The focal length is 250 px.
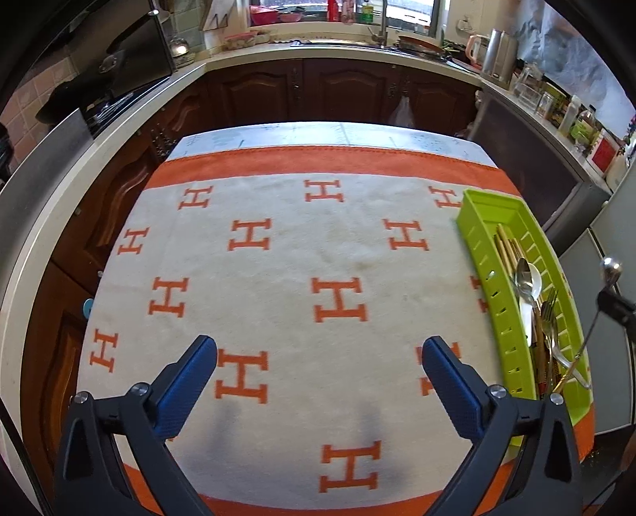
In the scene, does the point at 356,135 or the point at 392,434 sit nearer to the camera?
the point at 392,434

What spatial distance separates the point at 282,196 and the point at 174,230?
144 mm

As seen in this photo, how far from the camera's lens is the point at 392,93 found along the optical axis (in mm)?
723

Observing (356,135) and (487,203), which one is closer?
(487,203)

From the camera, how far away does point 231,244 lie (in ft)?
0.833

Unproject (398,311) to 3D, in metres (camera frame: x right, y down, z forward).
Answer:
(0.076, 0.038, 0.215)

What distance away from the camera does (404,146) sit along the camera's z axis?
376 millimetres

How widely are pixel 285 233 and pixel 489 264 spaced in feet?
0.733

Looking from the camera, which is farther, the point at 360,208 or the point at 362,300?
the point at 360,208

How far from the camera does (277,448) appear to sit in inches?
6.02

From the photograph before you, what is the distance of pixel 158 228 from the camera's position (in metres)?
0.270

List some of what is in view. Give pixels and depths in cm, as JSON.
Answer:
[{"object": "desk", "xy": [278, 270], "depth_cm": 23.7}]

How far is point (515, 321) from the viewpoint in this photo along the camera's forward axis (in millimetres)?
165

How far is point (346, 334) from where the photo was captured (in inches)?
8.05

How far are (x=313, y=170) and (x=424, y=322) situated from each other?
0.243m

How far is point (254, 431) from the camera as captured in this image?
0.524ft

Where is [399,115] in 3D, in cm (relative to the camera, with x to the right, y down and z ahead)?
(32.7, -60.5, 78.0)

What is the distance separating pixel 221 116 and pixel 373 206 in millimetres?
842
